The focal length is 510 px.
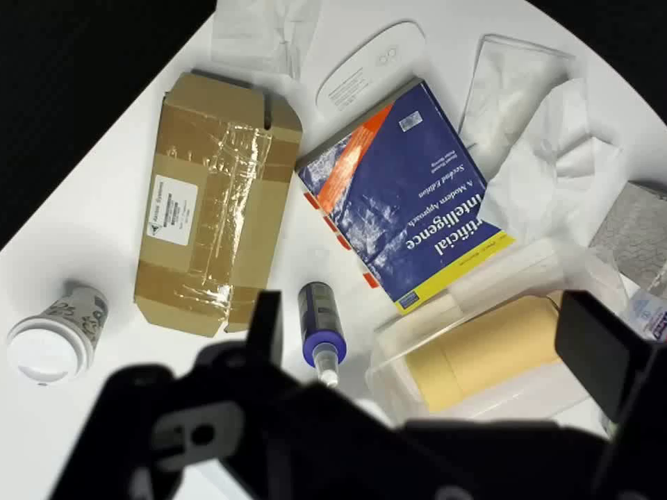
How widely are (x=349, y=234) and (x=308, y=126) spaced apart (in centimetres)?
14.3

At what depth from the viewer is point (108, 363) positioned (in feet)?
2.33

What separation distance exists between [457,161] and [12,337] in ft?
1.78

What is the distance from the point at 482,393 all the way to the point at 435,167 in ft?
1.17

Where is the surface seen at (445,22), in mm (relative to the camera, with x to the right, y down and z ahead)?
(131, -267, 602)

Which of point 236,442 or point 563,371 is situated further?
point 563,371

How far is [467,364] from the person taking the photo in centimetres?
67.1

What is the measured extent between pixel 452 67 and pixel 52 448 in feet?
2.54

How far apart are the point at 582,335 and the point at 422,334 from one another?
596mm

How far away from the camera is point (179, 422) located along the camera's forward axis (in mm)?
109

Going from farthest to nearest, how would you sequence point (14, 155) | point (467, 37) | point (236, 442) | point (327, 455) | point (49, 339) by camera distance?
1. point (14, 155)
2. point (467, 37)
3. point (49, 339)
4. point (236, 442)
5. point (327, 455)

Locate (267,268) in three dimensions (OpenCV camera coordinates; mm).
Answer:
(-81, 23, 622)

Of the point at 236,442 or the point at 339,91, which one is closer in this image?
the point at 236,442

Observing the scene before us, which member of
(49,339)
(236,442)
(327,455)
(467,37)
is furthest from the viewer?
(467,37)

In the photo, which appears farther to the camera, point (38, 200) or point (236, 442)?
point (38, 200)

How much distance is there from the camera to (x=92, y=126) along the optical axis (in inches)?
52.99

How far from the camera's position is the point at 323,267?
696 millimetres

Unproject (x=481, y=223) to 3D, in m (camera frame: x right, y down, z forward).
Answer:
(0.188, -0.033, 0.651)

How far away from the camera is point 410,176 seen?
24.52 inches

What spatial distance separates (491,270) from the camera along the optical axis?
0.71 metres

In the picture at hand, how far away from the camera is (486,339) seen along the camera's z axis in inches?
26.81

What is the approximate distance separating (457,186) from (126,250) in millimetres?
426

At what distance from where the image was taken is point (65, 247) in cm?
63.9
